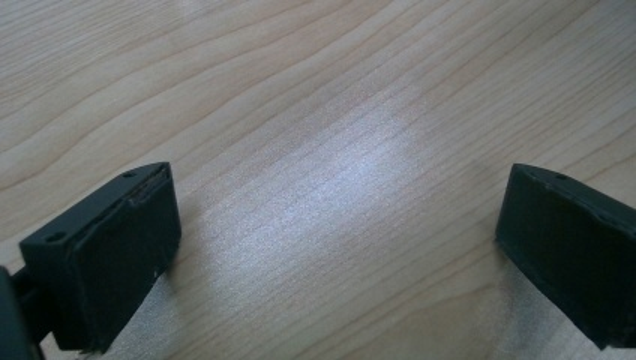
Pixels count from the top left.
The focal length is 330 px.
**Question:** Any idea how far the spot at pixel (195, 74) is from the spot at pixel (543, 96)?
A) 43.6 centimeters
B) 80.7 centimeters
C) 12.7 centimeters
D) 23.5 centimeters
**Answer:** C)

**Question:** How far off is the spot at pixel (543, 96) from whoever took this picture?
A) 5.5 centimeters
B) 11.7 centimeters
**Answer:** B)

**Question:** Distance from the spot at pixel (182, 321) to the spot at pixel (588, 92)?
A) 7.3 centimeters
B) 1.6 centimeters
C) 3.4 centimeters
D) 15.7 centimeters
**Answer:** D)

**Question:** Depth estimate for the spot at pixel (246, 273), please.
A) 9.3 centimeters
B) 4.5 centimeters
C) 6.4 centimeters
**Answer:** A)

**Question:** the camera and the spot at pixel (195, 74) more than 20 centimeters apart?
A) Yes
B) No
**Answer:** B)

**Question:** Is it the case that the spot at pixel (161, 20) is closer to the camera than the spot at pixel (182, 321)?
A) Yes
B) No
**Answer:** B)

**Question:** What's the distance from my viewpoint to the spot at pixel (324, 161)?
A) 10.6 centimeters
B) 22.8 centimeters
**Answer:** A)

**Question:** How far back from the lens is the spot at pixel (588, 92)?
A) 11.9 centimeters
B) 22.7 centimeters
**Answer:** A)

